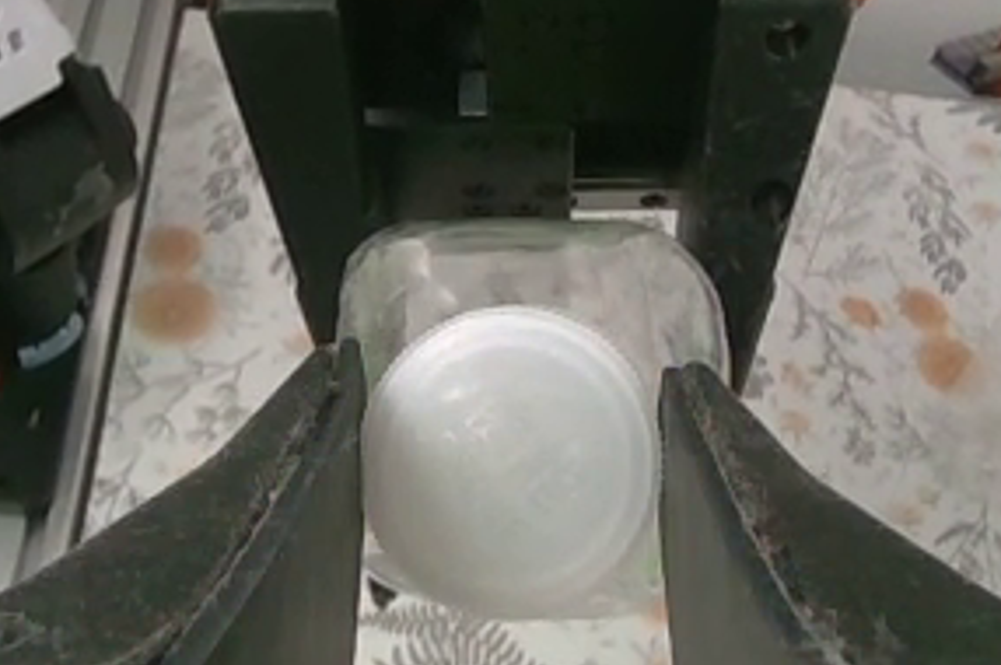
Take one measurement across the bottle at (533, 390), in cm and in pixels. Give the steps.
Actual size ≈ 4.7 cm
Edges: (533, 222), (533, 617)
Size in the image = 617 - 222 = 395 px
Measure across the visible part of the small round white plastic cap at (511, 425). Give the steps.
Actual size ≈ 3.3 cm
Edges: (511, 309), (511, 617)
Size in the image = 617 - 309 = 308 px
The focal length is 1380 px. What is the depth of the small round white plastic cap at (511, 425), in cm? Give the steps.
Distance from the camera = focal length × actual size / size in the image = 1380 × 3.3 / 308 = 14.8 cm
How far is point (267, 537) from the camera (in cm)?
9.3
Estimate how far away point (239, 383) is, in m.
0.644
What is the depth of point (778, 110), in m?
0.234
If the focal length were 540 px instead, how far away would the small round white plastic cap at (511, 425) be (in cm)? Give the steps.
Distance from the camera = focal length × actual size / size in the image = 540 × 3.3 / 308 = 5.8 cm
